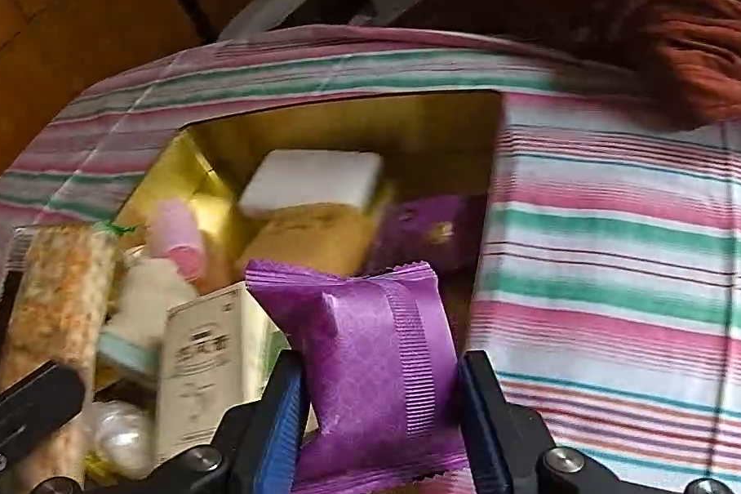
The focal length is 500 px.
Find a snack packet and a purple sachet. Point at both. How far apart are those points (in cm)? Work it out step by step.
Snack packet: pixel (59, 313), depth ≈ 13.1 cm
Purple sachet: pixel (373, 362), depth ≈ 10.8 cm
Offset across the image ≈ 9.8 cm
Depth offset = 13.1 − 10.8 = 2.3 cm
Straight-line distance = √(offset across the image² + depth offset²) = √(9.8² + 2.3²) = 10.1 cm
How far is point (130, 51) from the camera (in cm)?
103.9
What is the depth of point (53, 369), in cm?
11.7
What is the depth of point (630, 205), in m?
0.275
